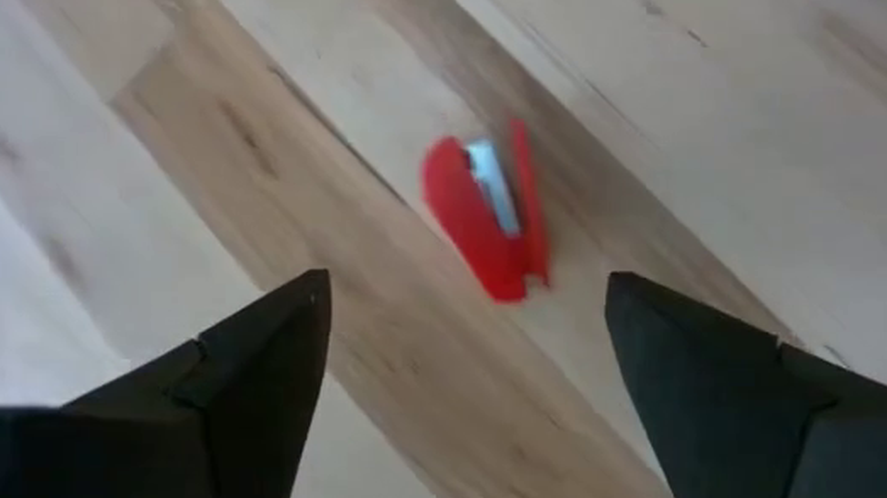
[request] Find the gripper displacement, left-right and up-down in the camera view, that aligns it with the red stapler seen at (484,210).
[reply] 1 millimeter right; 14 millimeters up
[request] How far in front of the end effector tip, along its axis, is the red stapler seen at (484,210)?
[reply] 17 millimeters
